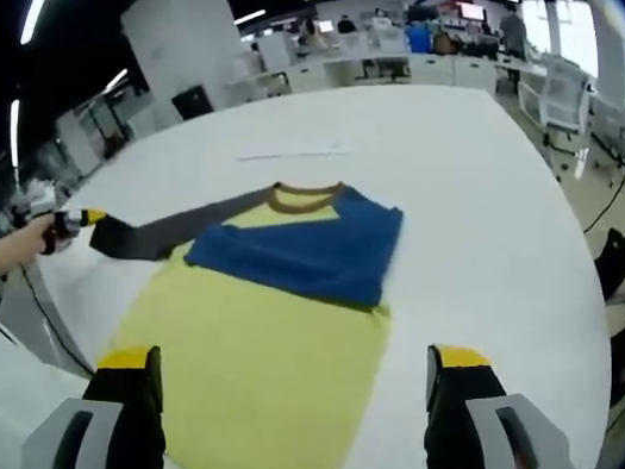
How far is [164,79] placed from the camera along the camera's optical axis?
2.39 m

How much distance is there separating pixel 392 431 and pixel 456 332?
0.367ft

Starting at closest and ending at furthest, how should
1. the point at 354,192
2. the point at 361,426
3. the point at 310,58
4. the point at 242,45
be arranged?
the point at 361,426
the point at 354,192
the point at 310,58
the point at 242,45

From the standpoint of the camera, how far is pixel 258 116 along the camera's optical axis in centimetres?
87.4

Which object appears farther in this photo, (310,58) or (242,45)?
(242,45)

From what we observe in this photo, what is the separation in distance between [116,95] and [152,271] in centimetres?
604.9

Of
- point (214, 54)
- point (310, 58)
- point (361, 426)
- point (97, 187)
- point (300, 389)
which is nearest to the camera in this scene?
point (361, 426)

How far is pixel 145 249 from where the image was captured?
0.43 metres

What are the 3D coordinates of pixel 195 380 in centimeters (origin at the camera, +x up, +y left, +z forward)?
(-16.1, 12.6, 22.3)

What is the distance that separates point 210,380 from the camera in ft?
0.73

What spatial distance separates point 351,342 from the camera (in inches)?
9.00

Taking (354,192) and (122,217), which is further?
(122,217)

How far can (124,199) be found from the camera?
2.233 ft

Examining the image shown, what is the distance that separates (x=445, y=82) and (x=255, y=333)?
231.7 centimetres

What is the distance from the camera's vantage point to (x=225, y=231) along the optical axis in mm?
394

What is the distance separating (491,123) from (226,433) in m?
0.80

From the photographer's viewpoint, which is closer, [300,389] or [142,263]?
[300,389]

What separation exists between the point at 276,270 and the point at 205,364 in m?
0.15

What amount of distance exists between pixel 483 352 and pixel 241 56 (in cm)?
291.8

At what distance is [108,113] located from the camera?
386.7 centimetres

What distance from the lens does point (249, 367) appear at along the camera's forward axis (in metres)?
0.23

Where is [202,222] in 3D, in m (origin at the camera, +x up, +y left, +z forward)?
(0.024, 0.203, 0.439)

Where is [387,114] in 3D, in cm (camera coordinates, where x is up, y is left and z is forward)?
(32.5, -20.9, 61.4)
